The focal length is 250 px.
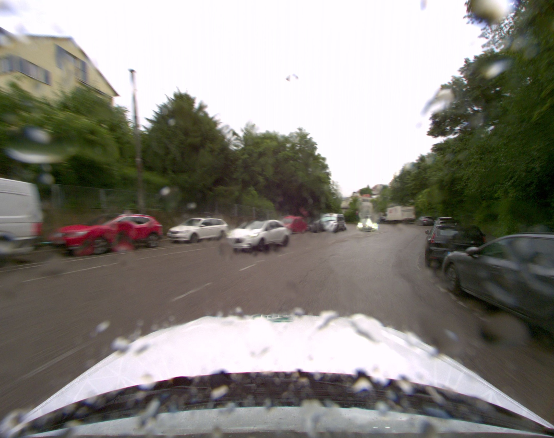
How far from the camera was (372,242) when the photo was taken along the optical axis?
1553 cm

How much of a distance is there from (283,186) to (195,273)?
27757 mm

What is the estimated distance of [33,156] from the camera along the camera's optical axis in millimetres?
11154

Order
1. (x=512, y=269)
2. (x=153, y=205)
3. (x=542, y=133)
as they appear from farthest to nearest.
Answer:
(x=153, y=205) → (x=542, y=133) → (x=512, y=269)

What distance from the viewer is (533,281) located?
3439mm

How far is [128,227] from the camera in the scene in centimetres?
1057

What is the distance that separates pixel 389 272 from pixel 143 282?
6.57 meters

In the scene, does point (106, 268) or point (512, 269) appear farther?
point (106, 268)

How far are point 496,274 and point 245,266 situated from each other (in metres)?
5.76

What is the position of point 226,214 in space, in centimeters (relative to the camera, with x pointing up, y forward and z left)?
(44, 2377, 496)

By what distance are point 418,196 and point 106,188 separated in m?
53.3

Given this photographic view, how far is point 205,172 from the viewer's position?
18610mm

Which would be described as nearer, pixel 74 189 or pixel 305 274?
pixel 305 274

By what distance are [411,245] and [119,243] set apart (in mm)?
14785

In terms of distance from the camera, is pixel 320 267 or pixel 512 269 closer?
pixel 512 269

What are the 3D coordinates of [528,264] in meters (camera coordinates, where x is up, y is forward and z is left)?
(-0.64, 3.61, -3.55)

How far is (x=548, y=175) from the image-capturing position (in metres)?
9.84

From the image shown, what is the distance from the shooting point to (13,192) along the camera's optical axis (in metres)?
7.08

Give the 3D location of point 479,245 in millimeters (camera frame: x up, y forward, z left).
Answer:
(-490, 4810, -3835)

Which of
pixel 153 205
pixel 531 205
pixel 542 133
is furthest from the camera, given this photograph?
pixel 153 205

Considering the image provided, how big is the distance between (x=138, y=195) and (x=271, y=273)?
1464cm

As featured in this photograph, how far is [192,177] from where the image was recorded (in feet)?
58.5

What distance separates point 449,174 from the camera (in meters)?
21.4
